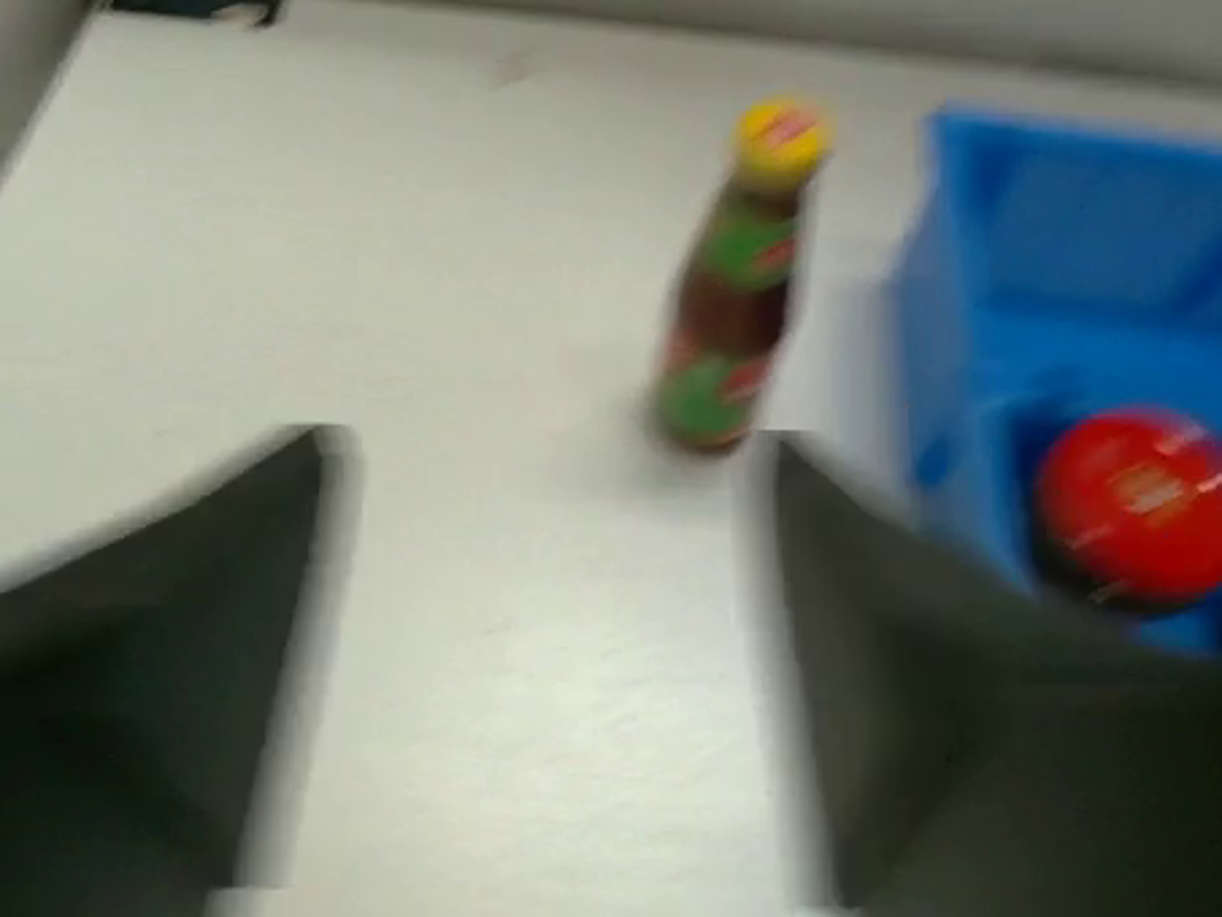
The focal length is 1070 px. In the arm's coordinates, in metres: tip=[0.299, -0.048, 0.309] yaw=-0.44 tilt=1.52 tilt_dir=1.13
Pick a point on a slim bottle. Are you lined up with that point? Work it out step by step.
Slim bottle: pixel (736, 282)
Going straight down, the gripper lands at: (502, 864)
Offset right in the image ≈ 0.078 m
Offset up in the image ≈ 0.182 m
Image right, in the arm's axes = (cos(yaw), sin(yaw)) = (cos(-0.44), sin(-0.44)) = (0.905, -0.426)
Image up, in the arm's axes = (-sin(yaw), cos(yaw)) = (0.426, 0.905)
Move = offset right · image right + offset up · image up = 0.078 · (0.905, -0.426) + 0.182 · (0.426, 0.905) = (0.148, 0.131) m
New position = tip + move = (0.299, -0.048) + (0.148, 0.131) = (0.447, 0.083) m
Distance to move = √(0.148² + 0.131²) = 0.198 m
Lined up (within 0.02 m)? 0.198 ≥ 0.02, so no
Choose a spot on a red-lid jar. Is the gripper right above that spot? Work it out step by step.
Red-lid jar: pixel (1150, 509)
Going straight down, the gripper lands at: (502, 864)
Offset right in the image ≈ 0.201 m
Offset up in the image ≈ 0.082 m
Image right, in the arm's axes = (cos(yaw), sin(yaw)) = (cos(-0.44), sin(-0.44)) = (0.905, -0.426)
Image up, in the arm's axes = (-sin(yaw), cos(yaw)) = (0.426, 0.905)
Move = offset right · image right + offset up · image up = 0.201 · (0.905, -0.426) + 0.082 · (0.426, 0.905) = (0.217, -0.011) m
New position = tip + move = (0.299, -0.048) + (0.217, -0.011) = (0.516, -0.059) m
Distance to move = √(0.217² + (-0.011)²) = 0.217 m
Lined up (within 0.02 m)? 0.217 ≥ 0.02, so no
